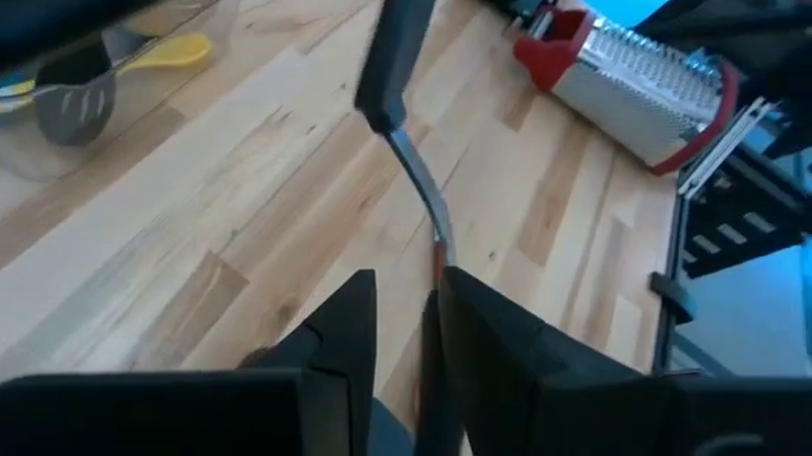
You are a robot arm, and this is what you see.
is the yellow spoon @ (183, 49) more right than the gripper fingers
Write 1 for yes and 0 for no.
0
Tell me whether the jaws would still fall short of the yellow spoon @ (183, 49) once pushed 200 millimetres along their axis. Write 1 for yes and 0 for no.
1
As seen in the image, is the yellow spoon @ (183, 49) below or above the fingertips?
above
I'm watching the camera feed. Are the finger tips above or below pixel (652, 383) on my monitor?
above
